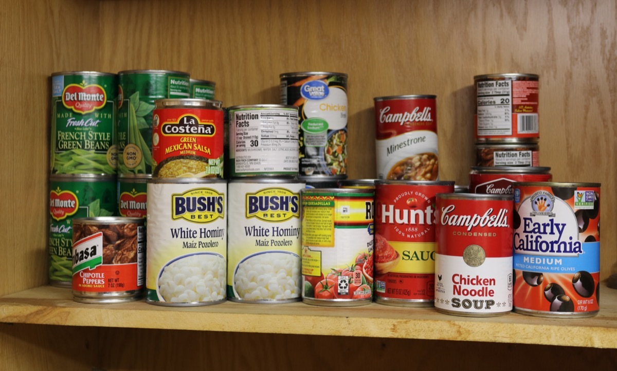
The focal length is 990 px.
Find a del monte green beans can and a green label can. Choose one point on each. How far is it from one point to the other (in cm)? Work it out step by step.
Del monte green beans can: at (84, 123), depth ≈ 102.1 cm
Green label can: at (70, 209), depth ≈ 101.9 cm
Offset across the image ≈ 9.0 cm
Depth offset = 102.1 - 101.9 = 0.2 cm
Total distance = √(offset across the image² + depth offset²) = √(9.0² + 0.2²) = 9.0 cm
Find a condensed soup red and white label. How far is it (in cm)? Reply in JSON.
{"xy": [473, 256], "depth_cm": 88.2}
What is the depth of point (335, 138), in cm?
102.5
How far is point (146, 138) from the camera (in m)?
1.002
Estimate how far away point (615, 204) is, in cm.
106.9
